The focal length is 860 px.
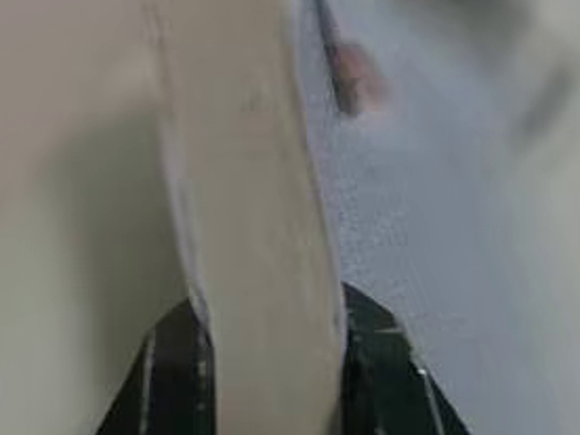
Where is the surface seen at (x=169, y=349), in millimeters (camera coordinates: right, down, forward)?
(-11, 12, 80)

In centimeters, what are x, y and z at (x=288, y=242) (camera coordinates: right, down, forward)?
(0.0, 0.2, 8.3)

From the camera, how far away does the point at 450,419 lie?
7.6 cm

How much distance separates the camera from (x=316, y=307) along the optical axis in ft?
0.271

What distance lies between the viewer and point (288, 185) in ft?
0.276

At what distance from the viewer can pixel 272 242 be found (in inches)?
3.28

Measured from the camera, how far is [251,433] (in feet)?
0.261

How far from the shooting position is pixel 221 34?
0.086m

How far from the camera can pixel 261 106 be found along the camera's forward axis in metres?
0.085

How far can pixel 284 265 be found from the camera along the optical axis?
0.272 ft

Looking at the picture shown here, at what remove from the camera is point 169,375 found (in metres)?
0.077
